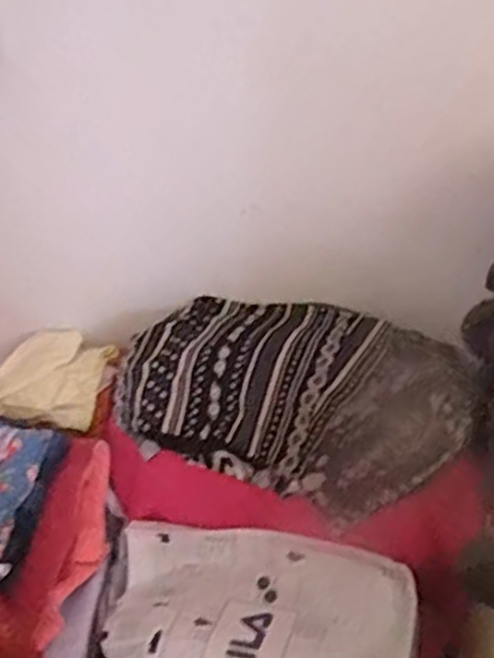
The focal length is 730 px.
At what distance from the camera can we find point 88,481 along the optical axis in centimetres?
104.0

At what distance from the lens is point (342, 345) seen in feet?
3.26

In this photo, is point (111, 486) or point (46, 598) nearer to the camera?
point (46, 598)

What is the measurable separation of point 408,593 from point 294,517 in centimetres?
18.6

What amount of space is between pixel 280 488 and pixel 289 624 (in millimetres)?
170

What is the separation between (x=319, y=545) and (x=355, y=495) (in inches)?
4.32

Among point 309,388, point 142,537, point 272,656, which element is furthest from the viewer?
point 142,537

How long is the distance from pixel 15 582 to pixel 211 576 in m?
0.26

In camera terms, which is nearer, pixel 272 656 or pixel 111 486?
pixel 272 656

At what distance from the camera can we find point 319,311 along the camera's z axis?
3.558 feet

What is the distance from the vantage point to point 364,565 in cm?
93.4

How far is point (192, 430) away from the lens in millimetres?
948

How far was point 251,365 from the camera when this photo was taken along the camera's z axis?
95.3 cm

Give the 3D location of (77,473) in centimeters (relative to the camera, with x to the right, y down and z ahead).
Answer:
(-24.2, 20.7, 102.3)

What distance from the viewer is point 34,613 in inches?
35.63

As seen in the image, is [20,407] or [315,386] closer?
[315,386]

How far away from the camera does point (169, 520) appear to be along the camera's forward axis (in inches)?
42.13

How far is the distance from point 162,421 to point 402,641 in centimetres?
40.3

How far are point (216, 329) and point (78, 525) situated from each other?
0.34 m

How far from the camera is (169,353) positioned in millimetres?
1029

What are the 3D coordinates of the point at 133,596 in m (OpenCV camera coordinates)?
(-0.160, 0.378, 1.006)

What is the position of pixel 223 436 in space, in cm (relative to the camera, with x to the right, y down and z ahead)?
(-2.9, 13.7, 91.7)

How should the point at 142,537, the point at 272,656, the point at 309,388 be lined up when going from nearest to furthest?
the point at 272,656 → the point at 309,388 → the point at 142,537
